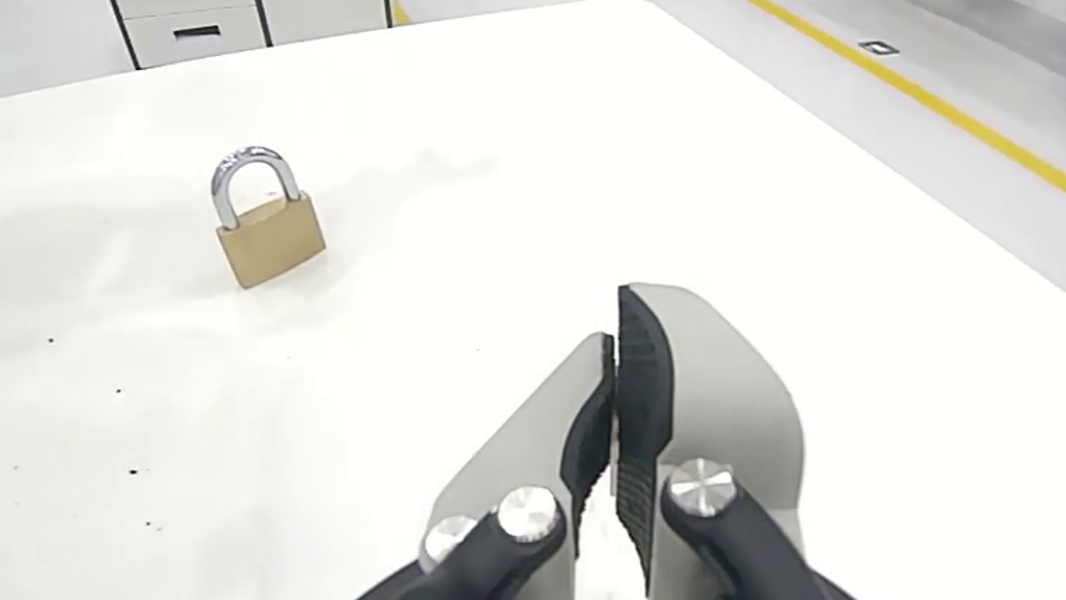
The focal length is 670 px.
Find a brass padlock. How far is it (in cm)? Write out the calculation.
Pixel: (276, 237)
Opposite edges: (217, 230), (302, 193)
Size in pixels = √((302 − 217)² + (230 − 193)²) = 93 px
Physical size ≈ 4.3 cm
Distance = focal length × physical size / size in pixels = 670 × 4.3 / 93 = 31.0 cm
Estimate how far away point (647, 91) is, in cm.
47.1
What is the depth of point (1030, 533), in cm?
23.5
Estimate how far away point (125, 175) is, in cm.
39.0
